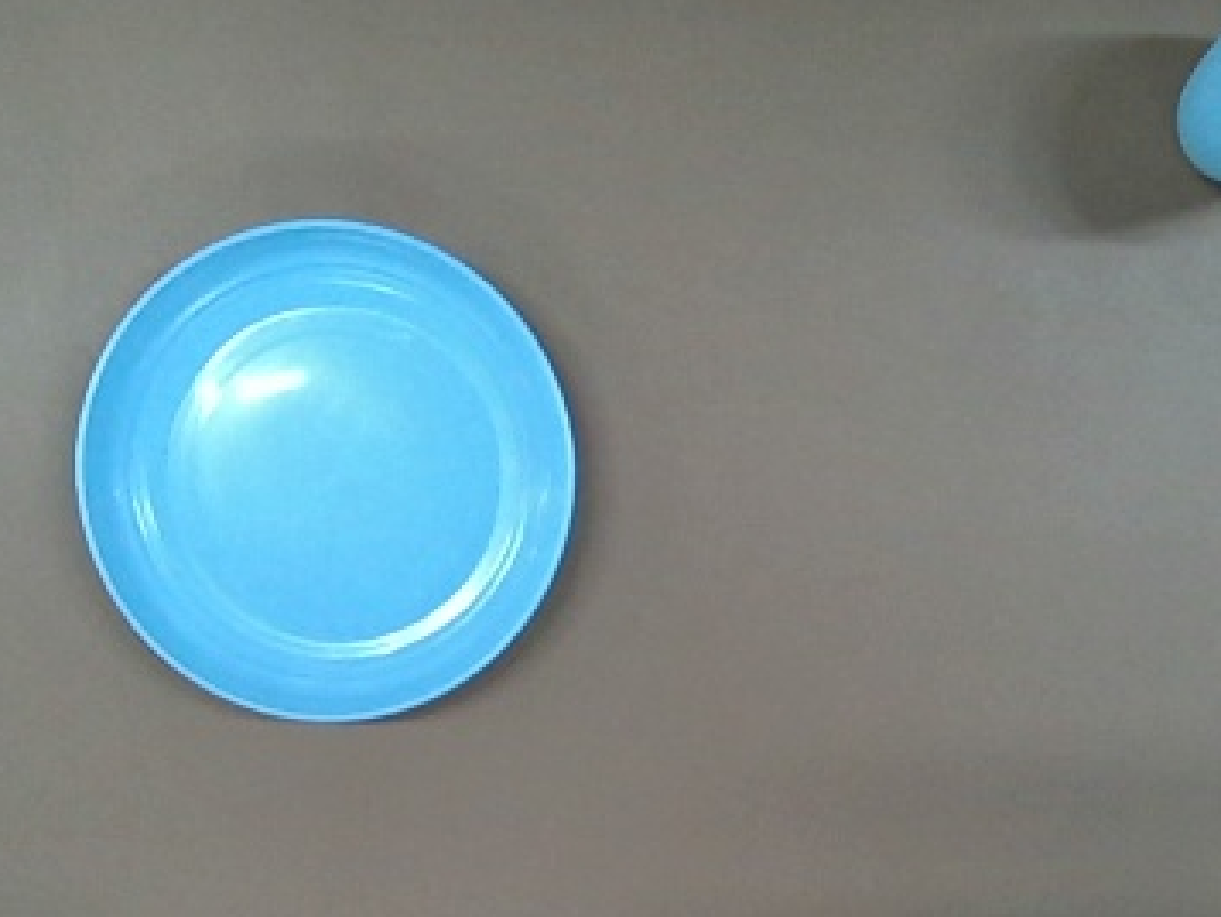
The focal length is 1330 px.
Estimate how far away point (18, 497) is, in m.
0.552
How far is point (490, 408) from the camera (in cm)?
53.8
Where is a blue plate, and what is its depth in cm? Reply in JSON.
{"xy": [330, 470], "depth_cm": 54.2}
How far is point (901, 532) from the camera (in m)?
0.552
